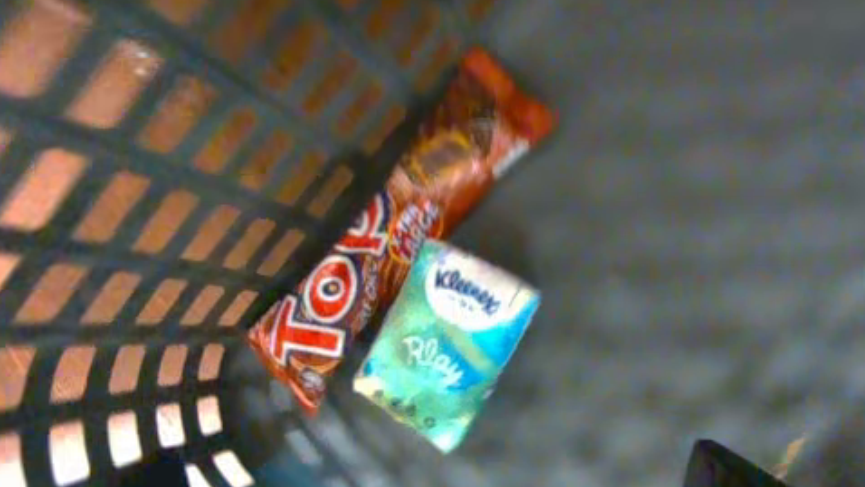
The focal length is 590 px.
For horizontal centring in the image, the basket at x=60, y=230 has to move to the right.
The displacement taking the tissue pack at x=447, y=344 to the basket at x=60, y=230, expressed in the camera's left/right, up/down and forward/back, is 0.116 m left, 0.042 m up and 0.063 m back.
To place the snack bar at the basket at x=60, y=230, the robot would have to move it horizontally to the left in the image.
Pushing the basket at x=60, y=230 to the snack bar moves it, in depth from the camera, farther
Considering only the image's vertical axis, the way the tissue pack lies from the snack bar is down.
